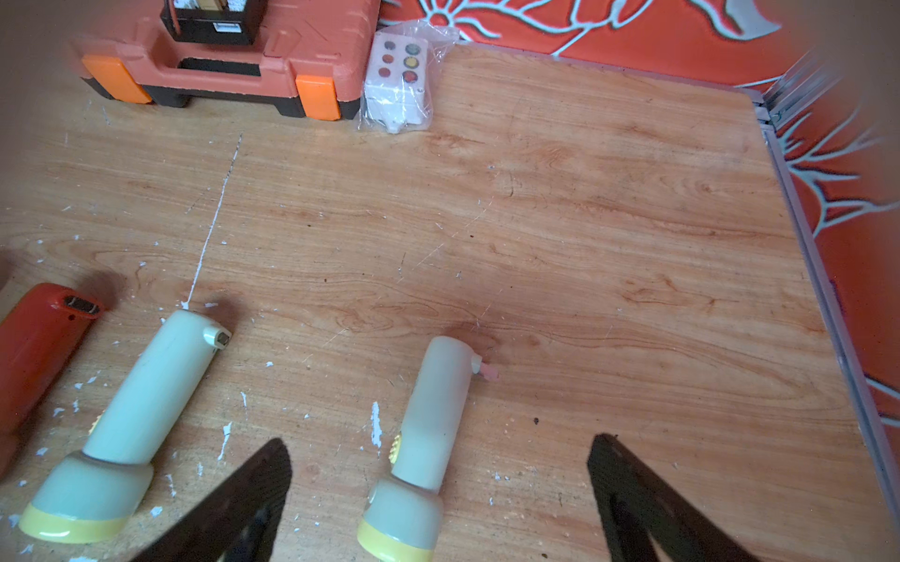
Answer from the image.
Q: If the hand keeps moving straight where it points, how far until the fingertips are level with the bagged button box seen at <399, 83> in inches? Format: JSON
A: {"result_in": 11.5}
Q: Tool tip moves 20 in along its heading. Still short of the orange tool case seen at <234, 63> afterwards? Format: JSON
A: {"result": false}
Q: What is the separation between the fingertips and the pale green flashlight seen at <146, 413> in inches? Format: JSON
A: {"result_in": 8.3}
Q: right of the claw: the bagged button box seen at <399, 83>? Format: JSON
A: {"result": false}
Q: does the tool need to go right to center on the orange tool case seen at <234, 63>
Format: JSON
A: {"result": false}
